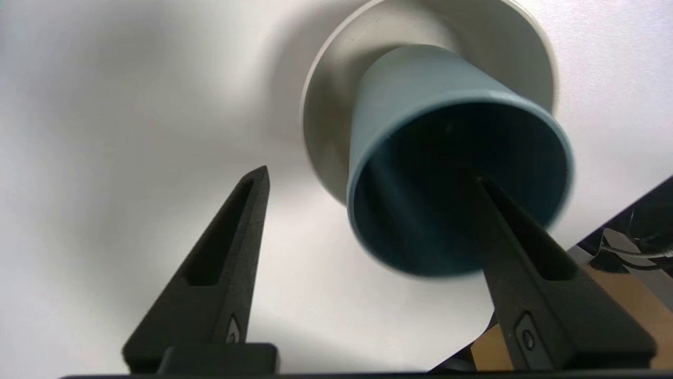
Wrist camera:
Of the spot at [189, 91] and the spot at [131, 269], nearest the camera position is the spot at [189, 91].
The distance from the camera to the spot at [464, 305] is 0.303 m.
The range from the camera to the spot at [435, 319] is 0.315 m.
The distance from the spot at [464, 305] to the spot at [131, 269] is 0.305 m.
Straight-line distance, the spot at [435, 319] to the spot at [133, 186]: 0.285 m.
